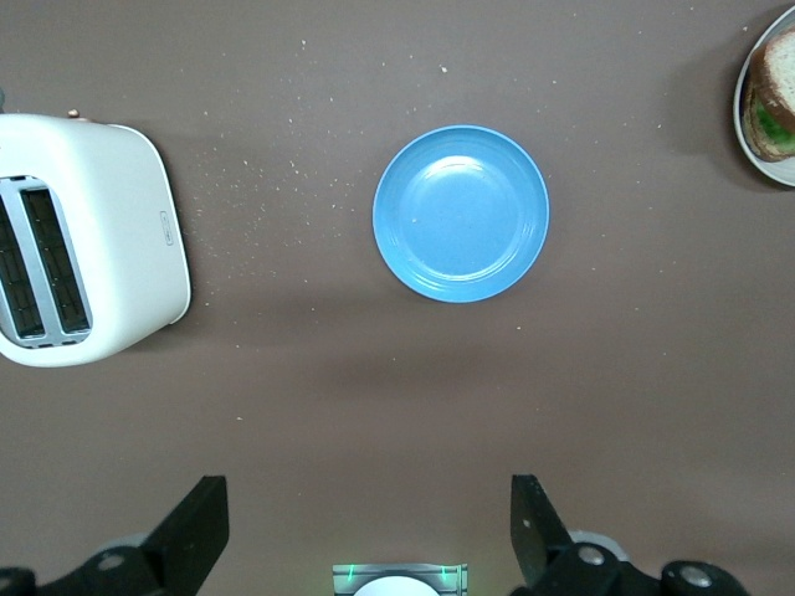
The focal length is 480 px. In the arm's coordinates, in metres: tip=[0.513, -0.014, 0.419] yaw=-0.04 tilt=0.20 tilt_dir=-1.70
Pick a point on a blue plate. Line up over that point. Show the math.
Blue plate: at (462, 204)
Going straight down, the gripper lands at: (398, 257)
Offset right in the picture ~ 0.075 m
Offset up in the picture ~ 0.059 m
Picture right, in the arm's axes = (cos(yaw), sin(yaw)) = (cos(-0.04), sin(-0.04)) = (0.999, -0.040)
Picture up, in the arm's axes = (-sin(yaw), cos(yaw)) = (0.040, 0.999)
Move = offset right * picture right + offset up * picture up = 0.075 * (0.999, -0.040) + 0.059 * (0.040, 0.999) = (0.077, 0.056) m
Target = tip + move = (0.513, -0.014) + (0.077, 0.056) = (0.590, 0.042) m
Distance to move = sqrt(0.077**2 + 0.056**2) = 0.095 m
Lined up before moving (within 0.02 m)? 0.095 >= 0.02, so no
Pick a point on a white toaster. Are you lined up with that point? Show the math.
White toaster: at (95, 278)
Going straight down, the gripper lands at: (398, 257)
Offset right in the picture ~ -0.263 m
Offset up in the picture ~ 0.014 m (measured in the arm's xy plane; from this camera angle, the point appears below the landing spot)
Picture right, in the arm's axes = (cos(yaw), sin(yaw)) = (cos(-0.04), sin(-0.04)) = (0.999, -0.040)
Picture up, in the arm's axes = (-sin(yaw), cos(yaw)) = (0.040, 0.999)
Move = offset right * picture right + offset up * picture up = -0.263 * (0.999, -0.040) + 0.014 * (0.040, 0.999) = (-0.262, 0.025) m
Target = tip + move = (0.513, -0.014) + (-0.262, 0.025) = (0.251, 0.011) m
Distance to move = sqrt((-0.262)**2 + 0.025**2) = 0.263 m
Lined up (within 0.02 m)? 0.263 >= 0.02, so no
